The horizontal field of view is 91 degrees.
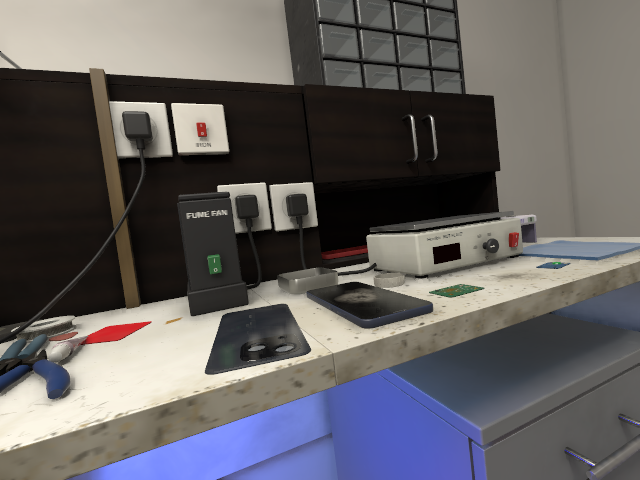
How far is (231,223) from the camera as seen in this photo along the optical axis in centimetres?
39.2

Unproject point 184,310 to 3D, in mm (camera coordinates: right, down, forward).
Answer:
(-179, 93, 416)

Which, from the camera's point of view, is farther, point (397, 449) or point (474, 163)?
point (474, 163)

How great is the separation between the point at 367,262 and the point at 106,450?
1.739 feet

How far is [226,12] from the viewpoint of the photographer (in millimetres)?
747

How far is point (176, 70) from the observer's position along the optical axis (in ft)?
2.31

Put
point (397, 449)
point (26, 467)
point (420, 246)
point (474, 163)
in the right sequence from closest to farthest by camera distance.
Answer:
point (26, 467), point (420, 246), point (397, 449), point (474, 163)

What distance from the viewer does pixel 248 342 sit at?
0.853 ft

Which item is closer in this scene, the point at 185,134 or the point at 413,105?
the point at 185,134

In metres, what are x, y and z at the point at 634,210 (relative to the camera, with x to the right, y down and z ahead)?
(1.094, -0.103, 1.095)

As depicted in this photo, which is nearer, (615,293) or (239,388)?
(239,388)

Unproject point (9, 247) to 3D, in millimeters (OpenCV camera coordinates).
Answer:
(-426, 10, 432)

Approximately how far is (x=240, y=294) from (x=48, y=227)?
0.30m

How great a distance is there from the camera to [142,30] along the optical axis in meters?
0.68

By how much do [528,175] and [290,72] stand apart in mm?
937

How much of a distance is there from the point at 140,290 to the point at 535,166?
133.3 cm

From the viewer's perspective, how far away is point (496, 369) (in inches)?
18.81

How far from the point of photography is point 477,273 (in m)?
0.42

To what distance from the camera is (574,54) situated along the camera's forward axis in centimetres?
119.5

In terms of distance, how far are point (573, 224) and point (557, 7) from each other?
2.786 ft

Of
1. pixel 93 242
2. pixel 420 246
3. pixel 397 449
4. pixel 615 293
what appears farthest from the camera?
pixel 615 293

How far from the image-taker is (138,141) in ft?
1.53

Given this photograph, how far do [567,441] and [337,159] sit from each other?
0.55 metres
